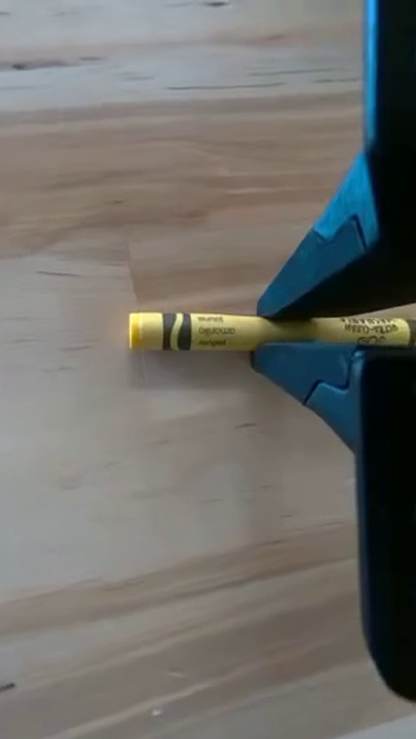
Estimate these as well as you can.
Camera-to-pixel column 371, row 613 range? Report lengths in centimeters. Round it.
4cm
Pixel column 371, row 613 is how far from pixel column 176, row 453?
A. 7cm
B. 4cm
A.
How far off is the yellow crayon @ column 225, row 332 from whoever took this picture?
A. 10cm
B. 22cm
A.
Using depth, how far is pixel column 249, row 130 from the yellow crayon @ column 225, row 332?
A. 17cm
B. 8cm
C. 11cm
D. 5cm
D.
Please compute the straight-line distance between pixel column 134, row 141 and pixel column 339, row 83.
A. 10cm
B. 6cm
B.
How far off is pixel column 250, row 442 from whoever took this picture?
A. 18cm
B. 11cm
B.
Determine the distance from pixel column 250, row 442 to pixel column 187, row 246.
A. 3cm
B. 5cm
B.
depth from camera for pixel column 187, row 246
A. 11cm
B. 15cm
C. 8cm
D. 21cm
A.
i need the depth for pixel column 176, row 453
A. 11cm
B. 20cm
A.
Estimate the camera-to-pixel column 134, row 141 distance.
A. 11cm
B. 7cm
A.
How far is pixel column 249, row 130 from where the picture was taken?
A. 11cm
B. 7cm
A.
